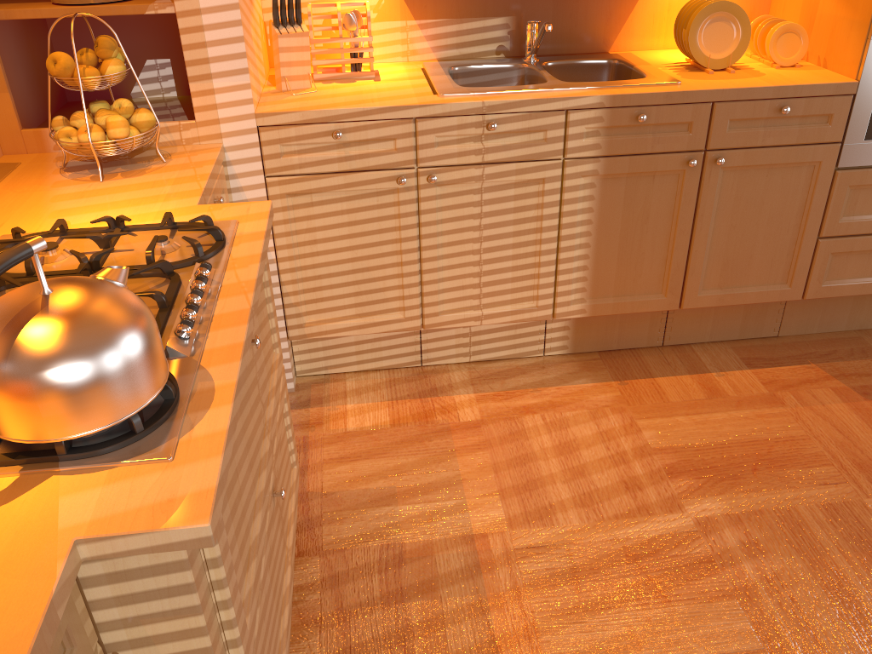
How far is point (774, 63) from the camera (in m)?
2.54
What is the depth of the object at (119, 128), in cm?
186.3
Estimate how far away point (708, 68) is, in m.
2.49
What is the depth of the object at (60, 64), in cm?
181.9
